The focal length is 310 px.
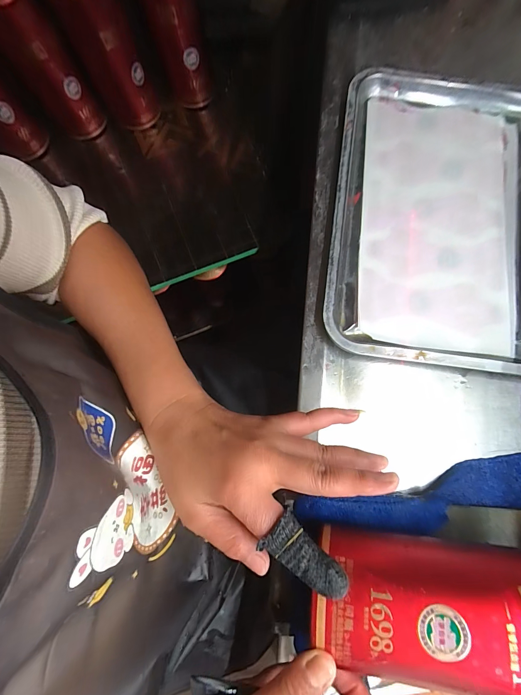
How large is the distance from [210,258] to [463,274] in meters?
0.354

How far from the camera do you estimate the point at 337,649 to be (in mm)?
163

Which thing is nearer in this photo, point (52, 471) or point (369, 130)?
point (52, 471)

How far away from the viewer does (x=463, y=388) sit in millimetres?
296

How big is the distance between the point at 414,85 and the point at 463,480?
0.455 m

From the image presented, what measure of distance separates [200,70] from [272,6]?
0.374 metres

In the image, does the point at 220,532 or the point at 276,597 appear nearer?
the point at 220,532

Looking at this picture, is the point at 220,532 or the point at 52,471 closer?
the point at 52,471

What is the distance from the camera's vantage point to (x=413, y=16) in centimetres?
41.5

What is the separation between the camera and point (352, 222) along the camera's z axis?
1.138 feet

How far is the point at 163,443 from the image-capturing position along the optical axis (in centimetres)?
21.8

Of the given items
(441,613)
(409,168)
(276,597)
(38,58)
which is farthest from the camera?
(38,58)

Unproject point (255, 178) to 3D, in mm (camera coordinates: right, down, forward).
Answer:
(-2, -283, 552)

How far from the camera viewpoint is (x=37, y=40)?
488 mm

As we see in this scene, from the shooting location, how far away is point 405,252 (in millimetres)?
331

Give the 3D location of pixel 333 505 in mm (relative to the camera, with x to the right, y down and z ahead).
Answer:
(59, 126, 228)

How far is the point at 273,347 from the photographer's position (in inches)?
28.49

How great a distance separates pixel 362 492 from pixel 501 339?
9.60 inches

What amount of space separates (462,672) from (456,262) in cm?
34.0

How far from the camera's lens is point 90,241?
29.3cm

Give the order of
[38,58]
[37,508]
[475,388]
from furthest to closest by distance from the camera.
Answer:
[38,58]
[475,388]
[37,508]

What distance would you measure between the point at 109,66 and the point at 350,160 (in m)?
0.428

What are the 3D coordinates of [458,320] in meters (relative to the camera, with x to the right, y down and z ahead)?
(0.211, -0.027, 0.309)
